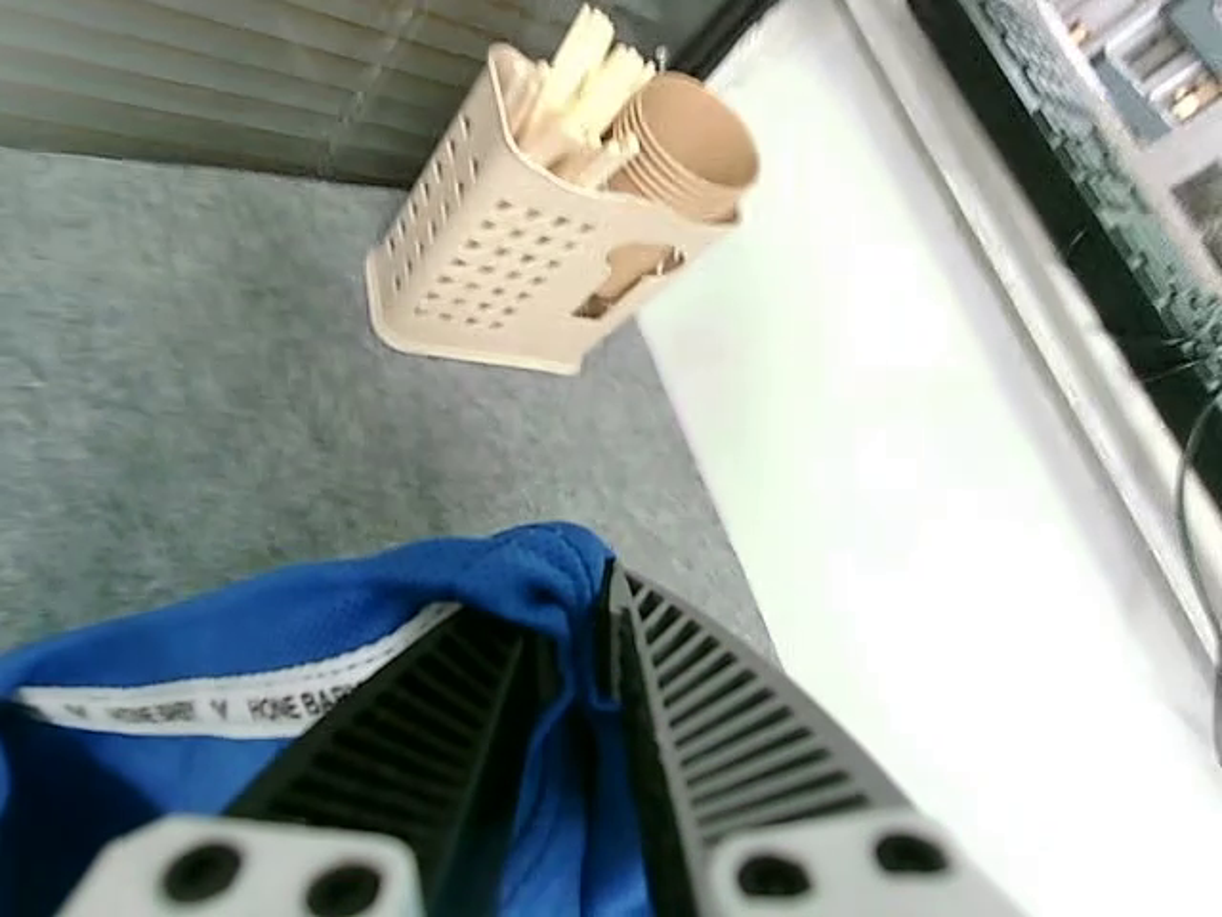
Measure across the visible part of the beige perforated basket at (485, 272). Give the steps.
Physical span: about 13.6 cm
Opposite edges: (424, 174), (614, 327)
Span in pixels = sqrt((614 - 424)^2 + (327 - 174)^2) = 244 px
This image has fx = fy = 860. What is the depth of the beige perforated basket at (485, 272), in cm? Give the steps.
Distance from the camera = focal length * physical span / span in pixels = 860 * 13.6 / 244 = 47.9 cm
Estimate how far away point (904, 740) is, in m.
0.504
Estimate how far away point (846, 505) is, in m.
0.524
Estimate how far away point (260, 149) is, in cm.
50.1
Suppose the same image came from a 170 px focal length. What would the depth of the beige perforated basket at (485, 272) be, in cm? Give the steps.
Distance from the camera = focal length * physical span / span in pixels = 170 * 13.6 / 244 = 9.5 cm
